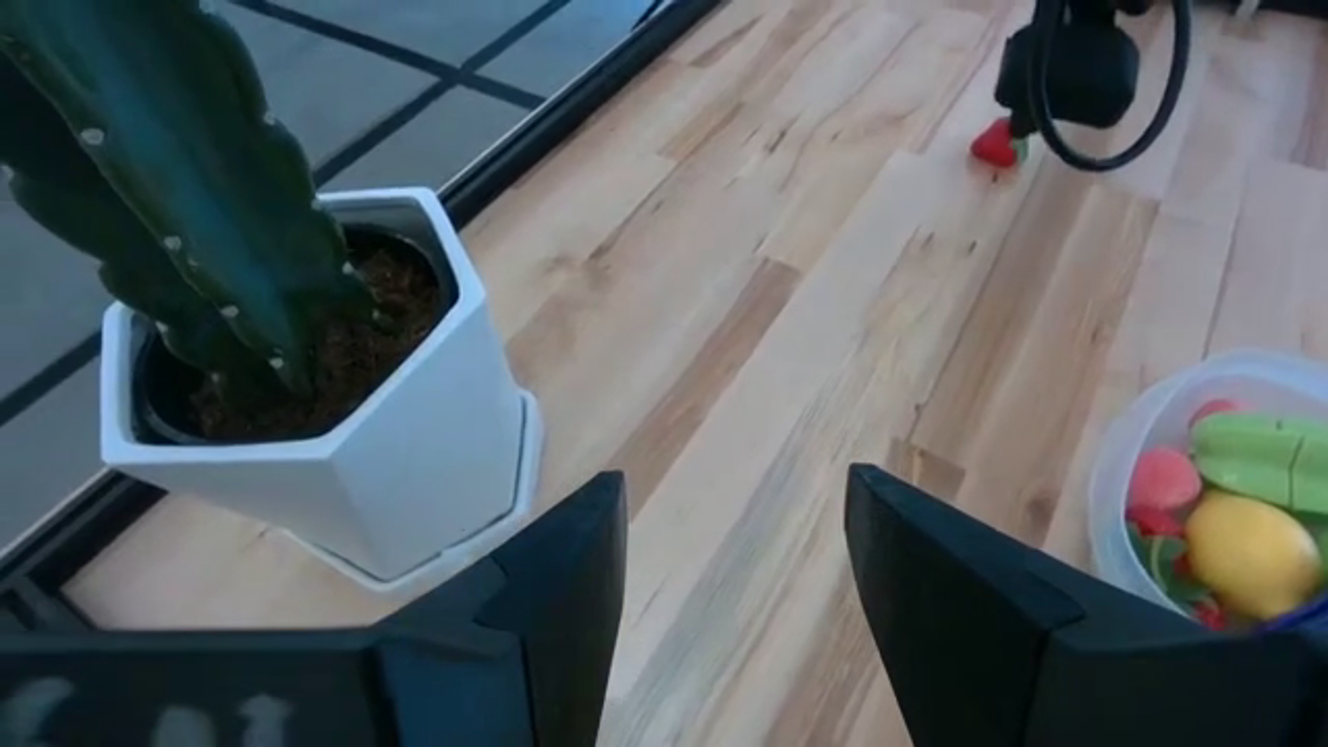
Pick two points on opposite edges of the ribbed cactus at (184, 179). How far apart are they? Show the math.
True size ≈ 6.4 cm
Edge pixels: (71, 242), (280, 127)
Apparent size = √((280 - 71)² + (242 - 127)²) = 239 px
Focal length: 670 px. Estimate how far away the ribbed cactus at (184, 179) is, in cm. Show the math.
Distance = focal length × true size / apparent size = 670 × 6.4 / 239 = 17.9 cm
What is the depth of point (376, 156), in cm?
197.3
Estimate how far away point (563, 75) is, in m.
2.17
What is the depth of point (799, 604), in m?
0.31
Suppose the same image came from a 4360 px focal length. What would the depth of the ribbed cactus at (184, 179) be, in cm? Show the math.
Distance = focal length × true size / apparent size = 4360 × 6.4 / 239 = 116.8 cm
